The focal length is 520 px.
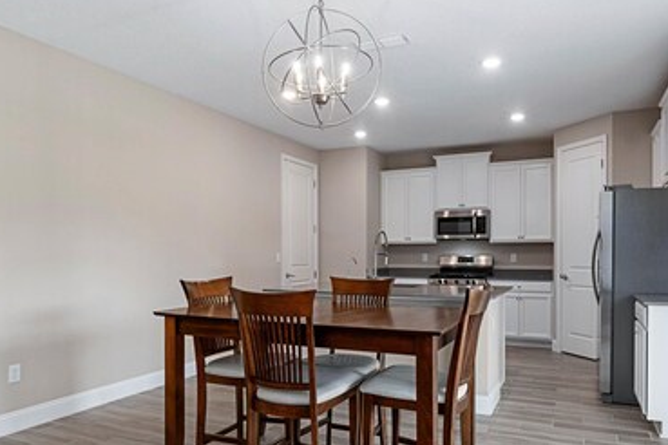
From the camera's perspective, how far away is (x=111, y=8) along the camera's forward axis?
324cm

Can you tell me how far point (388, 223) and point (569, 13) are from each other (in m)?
4.40

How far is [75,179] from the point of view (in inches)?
154

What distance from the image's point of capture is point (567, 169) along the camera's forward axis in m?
5.91

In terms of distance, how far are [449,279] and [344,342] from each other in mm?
4762

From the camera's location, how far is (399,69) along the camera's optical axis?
165 inches

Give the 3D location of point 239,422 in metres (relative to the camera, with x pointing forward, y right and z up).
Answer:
(2.85, -0.52, -1.13)

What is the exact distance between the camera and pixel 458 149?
7.20 metres

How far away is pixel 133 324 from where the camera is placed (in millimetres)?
4351

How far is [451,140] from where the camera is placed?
6.67 m

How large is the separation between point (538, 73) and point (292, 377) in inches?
131

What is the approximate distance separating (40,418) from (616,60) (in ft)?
16.1

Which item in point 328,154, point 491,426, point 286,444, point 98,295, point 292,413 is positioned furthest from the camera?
point 328,154

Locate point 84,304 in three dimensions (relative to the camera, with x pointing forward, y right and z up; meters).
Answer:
(3.95, -1.88, -0.63)

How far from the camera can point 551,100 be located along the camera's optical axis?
4.96 metres

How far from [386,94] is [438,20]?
5.00 feet

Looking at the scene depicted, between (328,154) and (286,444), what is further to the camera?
(328,154)

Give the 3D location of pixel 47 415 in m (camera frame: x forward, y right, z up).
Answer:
(3.61, -1.99, -1.36)

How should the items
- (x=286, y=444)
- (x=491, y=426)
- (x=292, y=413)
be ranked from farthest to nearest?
(x=491, y=426)
(x=286, y=444)
(x=292, y=413)

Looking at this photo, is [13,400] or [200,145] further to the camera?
[200,145]

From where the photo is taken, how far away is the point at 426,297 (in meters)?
3.46

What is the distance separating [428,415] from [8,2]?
3.27 meters
